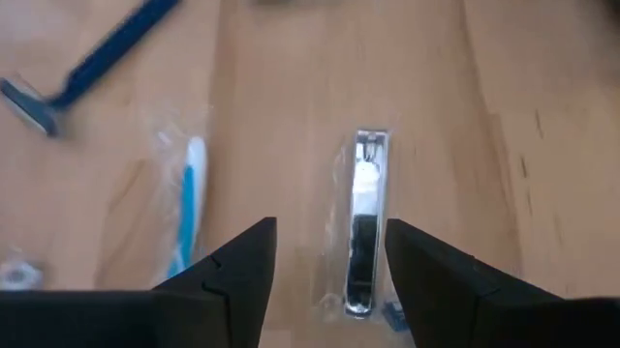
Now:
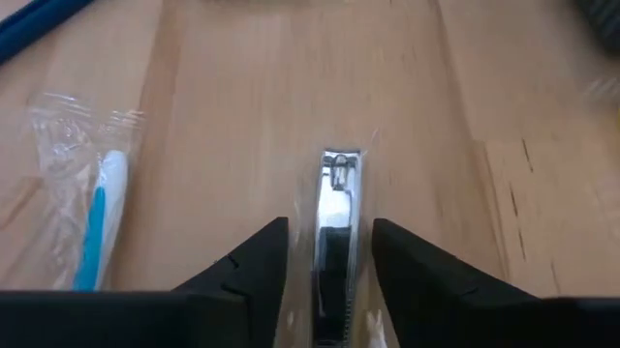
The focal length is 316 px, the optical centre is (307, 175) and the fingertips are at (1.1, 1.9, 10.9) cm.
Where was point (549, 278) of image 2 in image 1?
[553, 234]
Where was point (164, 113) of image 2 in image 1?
[228, 105]
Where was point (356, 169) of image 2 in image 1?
[383, 145]
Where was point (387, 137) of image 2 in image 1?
[411, 116]
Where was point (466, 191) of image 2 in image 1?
[480, 159]
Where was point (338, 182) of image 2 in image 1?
[369, 155]
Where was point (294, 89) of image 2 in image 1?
[332, 78]
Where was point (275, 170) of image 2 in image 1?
[318, 147]
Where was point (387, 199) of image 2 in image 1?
[411, 168]
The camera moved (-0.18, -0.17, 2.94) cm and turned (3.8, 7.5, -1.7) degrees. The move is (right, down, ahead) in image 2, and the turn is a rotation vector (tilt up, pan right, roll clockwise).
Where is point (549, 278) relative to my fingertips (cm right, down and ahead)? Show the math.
Same point in image 1: (553, 234)
Lens distortion: small
Without the rotation = (553, 234) rotated by (-3.8, -7.5, 1.7) degrees = (493, 256)
Shift in x = 493 - 549 = -56 px
Pixels from centre = 493 - 307 = 186 px
Depth = (focal length * move right - pixels from centre * move ahead) / shift = (316 * (-0.18) - 186 * 2.94) / (-56) = (-56.88 - 546.84) / (-56) = -603.72 / (-56) = 10.8 cm
Right of the camera ≈ 8.4 cm
Down from the camera ≈ 3.6 cm
From the fingertips = (right, down, depth) - fingertips = (8.4, 3.6, 10.8) - (1.1, 1.9, 10.9) = (7.3, 1.7, -0.1) cm
Would the fingertips close on that exact spot? no
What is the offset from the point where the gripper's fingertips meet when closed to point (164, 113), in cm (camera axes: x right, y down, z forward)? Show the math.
Same point in image 1: (228, 105)
Lens distortion: small
Without the rotation = (228, 105) rotated by (-3.8, -7.5, 1.7) degrees = (186, 121)
Shift in x = 186 - 164 = 22 px
Pixels from centre = 186 - 307 = -121 px
Depth = (focal length * move right - pixels from centre * move ahead) / shift = (316 * (-0.18) - (-121) * 2.94) / 22 = (-56.88 - (-355.74)) / 22 = 298.86 / 22 = 13.6 cm
Right of the camera = (x - centre x) * depth / focal length = (164 - 307) * 13.6 / 316 = -6.2 cm
Down from the camera = (y - centre y) * depth / focal length = (113 - 175) * 13.6 / 316 = -2.7 cm
From the fingertips = (right, down, depth) - fingertips = (-6.2, -2.7, 13.6) - (1.1, 1.9, 10.9) = (-7.3, -4.6, 2.7) cm
Would the fingertips close on that exact spot? no
